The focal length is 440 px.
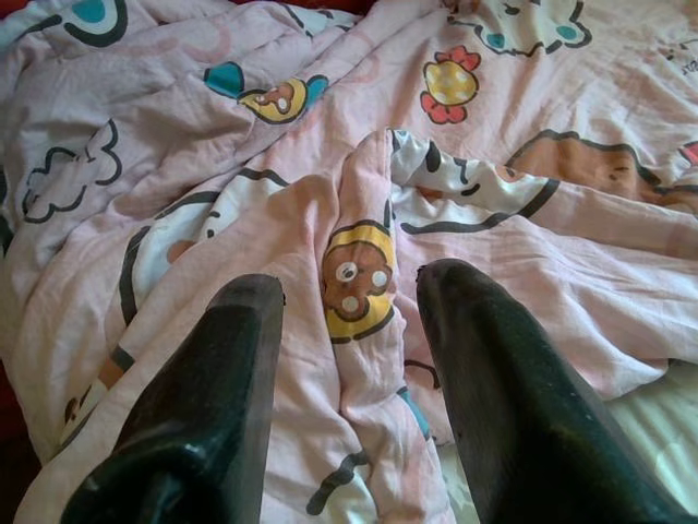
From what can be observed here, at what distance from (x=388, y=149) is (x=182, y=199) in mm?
191

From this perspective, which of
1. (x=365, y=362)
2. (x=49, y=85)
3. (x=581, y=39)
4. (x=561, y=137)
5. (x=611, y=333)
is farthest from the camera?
(x=581, y=39)

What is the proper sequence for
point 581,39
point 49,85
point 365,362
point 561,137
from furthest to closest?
point 581,39 > point 561,137 > point 49,85 > point 365,362

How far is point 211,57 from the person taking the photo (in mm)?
414

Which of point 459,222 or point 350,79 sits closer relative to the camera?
point 459,222

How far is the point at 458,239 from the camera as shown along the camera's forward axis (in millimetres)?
376

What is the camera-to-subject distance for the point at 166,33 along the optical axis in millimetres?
415

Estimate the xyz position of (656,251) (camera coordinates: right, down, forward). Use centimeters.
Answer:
(26.5, -0.5, 36.3)

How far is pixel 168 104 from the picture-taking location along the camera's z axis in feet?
1.27

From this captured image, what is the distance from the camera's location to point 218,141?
1.314 ft

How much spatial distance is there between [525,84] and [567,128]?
84 millimetres

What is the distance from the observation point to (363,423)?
26.6cm

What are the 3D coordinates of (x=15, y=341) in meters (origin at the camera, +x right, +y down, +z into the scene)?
(-0.272, 0.069, 0.361)

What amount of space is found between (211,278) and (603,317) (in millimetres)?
287

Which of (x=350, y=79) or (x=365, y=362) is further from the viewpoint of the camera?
(x=350, y=79)

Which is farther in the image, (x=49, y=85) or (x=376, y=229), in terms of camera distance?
(x=49, y=85)

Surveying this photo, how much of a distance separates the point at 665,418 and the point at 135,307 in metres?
0.41

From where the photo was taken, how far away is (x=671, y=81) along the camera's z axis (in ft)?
1.74

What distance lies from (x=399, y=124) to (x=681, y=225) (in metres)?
0.27

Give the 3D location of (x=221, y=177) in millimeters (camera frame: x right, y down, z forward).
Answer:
(-113, -74, 402)

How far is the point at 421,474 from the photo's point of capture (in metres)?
0.27

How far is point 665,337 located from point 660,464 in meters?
0.09

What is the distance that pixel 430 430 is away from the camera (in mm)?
281
